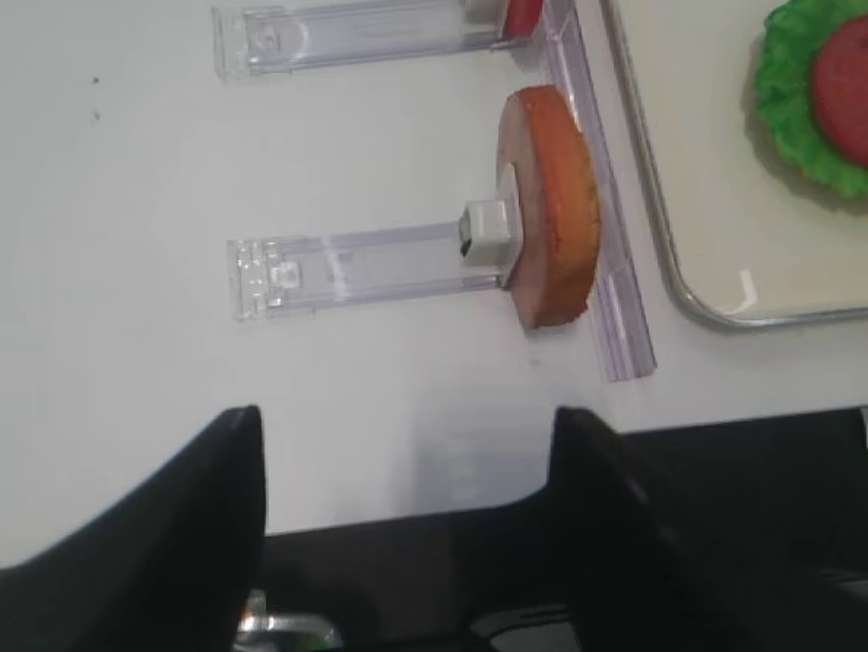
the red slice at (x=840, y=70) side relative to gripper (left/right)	Right.
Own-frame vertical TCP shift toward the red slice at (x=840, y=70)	Up.
